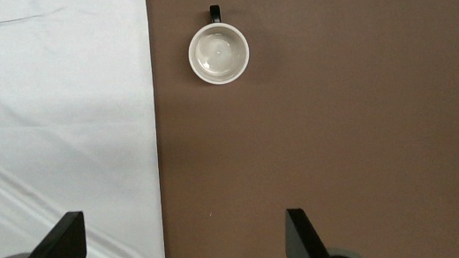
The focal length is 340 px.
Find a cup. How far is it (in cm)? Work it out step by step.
Location: (219, 49)
Edges: (203, 80), (233, 27)
Span in the image = sqrt((233 - 203)**2 + (80 - 27)**2) = 61 px
Physical span ~ 10.5 cm
Distance = focal length * physical span / span in the image = 340 * 10.5 / 61 = 58.5 cm
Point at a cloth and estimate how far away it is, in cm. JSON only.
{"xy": [41, 119], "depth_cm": 63.4}
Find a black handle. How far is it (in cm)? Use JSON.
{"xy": [215, 10], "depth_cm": 56.2}
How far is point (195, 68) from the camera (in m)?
0.586
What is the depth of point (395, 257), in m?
0.659
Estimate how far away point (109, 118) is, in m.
0.633
